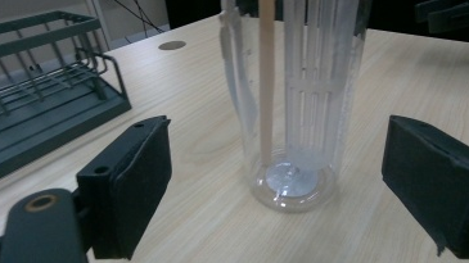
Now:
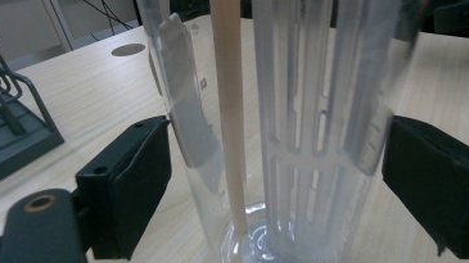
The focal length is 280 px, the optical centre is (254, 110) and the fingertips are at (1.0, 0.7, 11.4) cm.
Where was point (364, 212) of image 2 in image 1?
[356, 159]
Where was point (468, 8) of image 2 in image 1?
[455, 13]
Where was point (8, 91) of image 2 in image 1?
[94, 69]
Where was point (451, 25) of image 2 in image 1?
[442, 27]
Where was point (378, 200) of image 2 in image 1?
[368, 153]
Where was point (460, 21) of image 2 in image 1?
[449, 23]
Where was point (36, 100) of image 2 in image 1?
[118, 75]
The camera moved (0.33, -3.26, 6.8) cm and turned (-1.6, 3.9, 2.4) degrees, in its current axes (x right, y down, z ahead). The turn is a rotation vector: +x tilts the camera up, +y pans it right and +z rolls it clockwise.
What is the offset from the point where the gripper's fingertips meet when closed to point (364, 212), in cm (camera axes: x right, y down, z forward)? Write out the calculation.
In image 1: (356, 159)
Lens distortion: small
Corrected for the turn = (356, 159) rotated by (1.6, -3.9, -2.4) degrees = (336, 146)
Parallax in y = 146 - 212 = -66 px
Pixels from centre = 146 - 110 = 36 px
Depth = (focal length * move down - pixels from centre * move ahead) / parallax = (280 * (-3.26) - 36 * 6.8) / (-66) = (-912.8 - 244.8) / (-66) = -1157.6 / (-66) = 17.5 cm
Right of the camera = (x - centre x) * depth / focal length = (364 - 254) * 17.5 / 280 = 6.9 cm
Down from the camera = (y - centre y) * depth / focal length = (212 - 110) * 17.5 / 280 = 6.4 cm
Offset = (right, down, depth) - fingertips = (6.9, 6.4, 17.5) - (1.0, 0.7, 11.4) = (5.9, 5.7, 6.1) cm
Would closing now pinch that exact spot? no
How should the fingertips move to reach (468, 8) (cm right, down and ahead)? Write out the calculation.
In image 1: (455, 13)
Lens distortion: small
Corrected for the turn = (455, 13) rotated by (1.6, -3.9, -2.4) degrees = (425, 1)
Parallax in x = 425 - 468 = -43 px
Pixels from centre = 425 - 254 = 171 px
Depth = (focal length * move right - pixels from centre * move ahead) / parallax = (280 * 0.33 - 171 * 6.8) / (-43) = (92.4 - 1162.8) / (-43) = -1070.4 / (-43) = 24.9 cm
Right of the camera ≈ 19.2 cm
Down from the camera ≈ -9.2 cm
Offset = (right, down, depth) - fingertips = (19.2, -9.2, 24.9) - (1.0, 0.7, 11.4) = (18.2, -9.9, 13.5) cm
Would closing now pinch that exact spot? no
